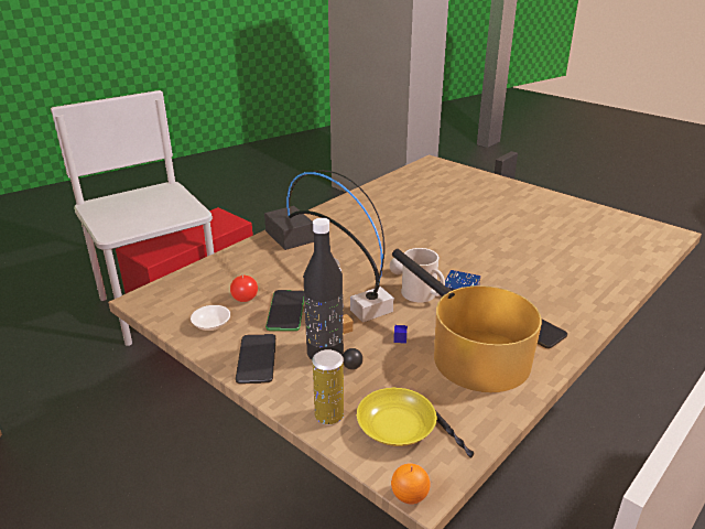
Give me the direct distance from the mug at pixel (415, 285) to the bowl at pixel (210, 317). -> 0.47 m
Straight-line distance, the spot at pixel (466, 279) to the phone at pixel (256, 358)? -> 0.54 m
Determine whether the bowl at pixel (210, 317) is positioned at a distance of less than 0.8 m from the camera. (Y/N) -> N
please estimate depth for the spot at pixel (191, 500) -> 1.85 m
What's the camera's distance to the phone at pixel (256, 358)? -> 1.28 m
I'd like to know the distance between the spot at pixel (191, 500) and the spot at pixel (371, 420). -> 0.97 m
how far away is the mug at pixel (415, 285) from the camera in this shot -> 1.45 m
